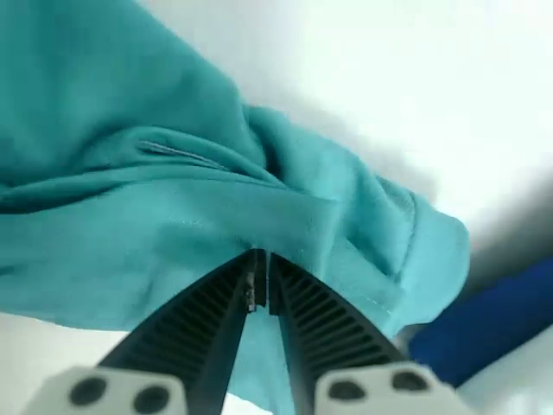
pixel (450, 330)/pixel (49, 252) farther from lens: Pixel (450, 330).
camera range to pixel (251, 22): 134 millimeters.
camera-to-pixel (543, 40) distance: 136 millimeters.
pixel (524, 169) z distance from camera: 153 millimeters.
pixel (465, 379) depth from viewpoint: 151 millimeters.
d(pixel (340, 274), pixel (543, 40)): 108 millimeters.
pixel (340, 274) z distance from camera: 140 millimeters.
